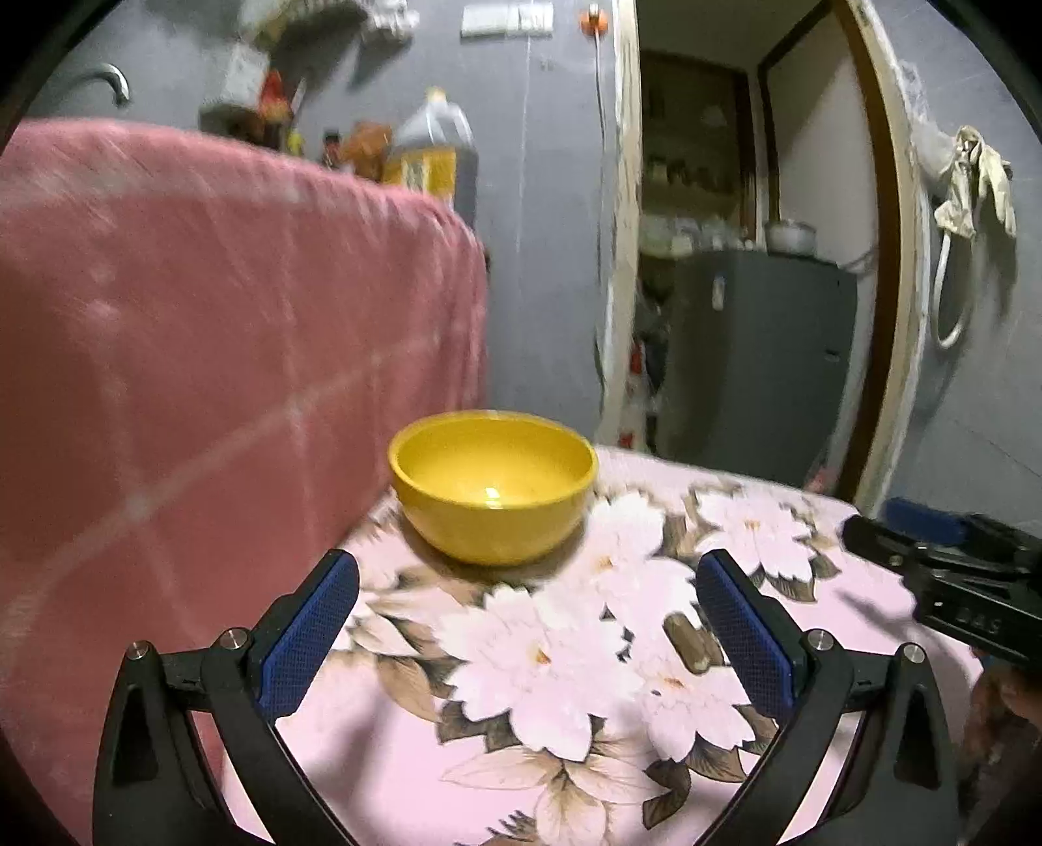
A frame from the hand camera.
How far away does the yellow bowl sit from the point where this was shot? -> I'd say 0.320m.
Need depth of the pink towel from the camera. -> The pink towel sits about 0.121m away.
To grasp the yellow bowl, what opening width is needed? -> Around 0.113m, I'd say.
